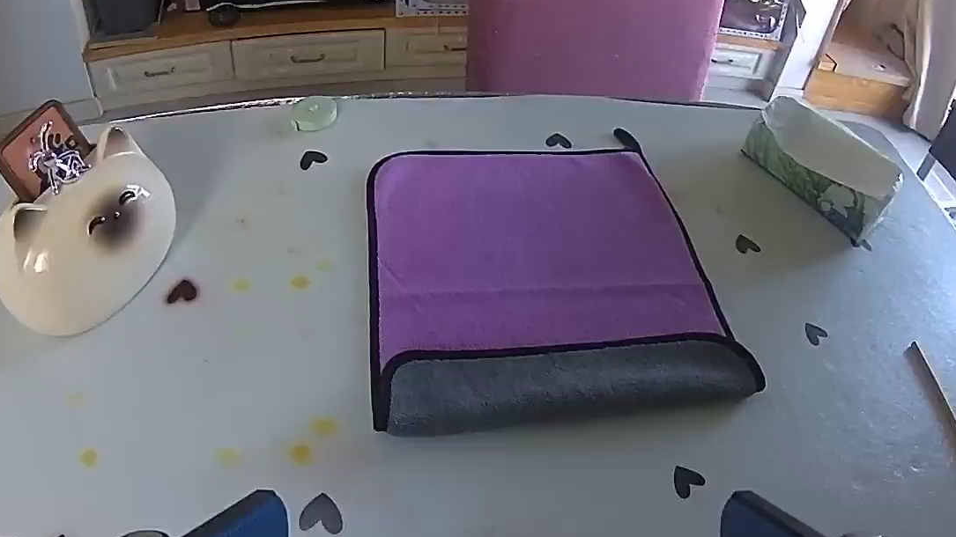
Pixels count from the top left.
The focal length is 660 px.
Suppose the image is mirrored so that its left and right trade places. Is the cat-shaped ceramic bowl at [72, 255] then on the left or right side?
right

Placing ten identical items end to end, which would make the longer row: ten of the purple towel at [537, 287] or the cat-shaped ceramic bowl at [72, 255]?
the purple towel

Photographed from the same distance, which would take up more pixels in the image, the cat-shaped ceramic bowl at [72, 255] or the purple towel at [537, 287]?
the purple towel

